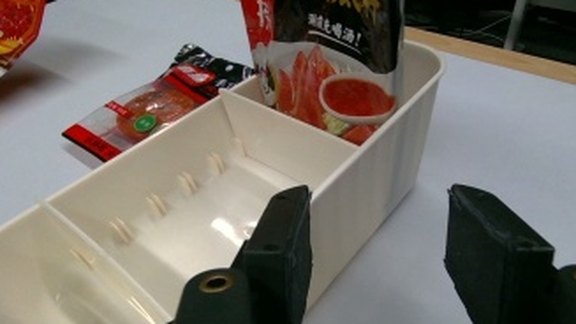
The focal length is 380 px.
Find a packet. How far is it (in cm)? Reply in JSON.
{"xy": [150, 106], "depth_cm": 31.5}
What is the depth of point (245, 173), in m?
0.281
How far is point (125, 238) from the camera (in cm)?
23.7
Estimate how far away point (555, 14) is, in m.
1.832
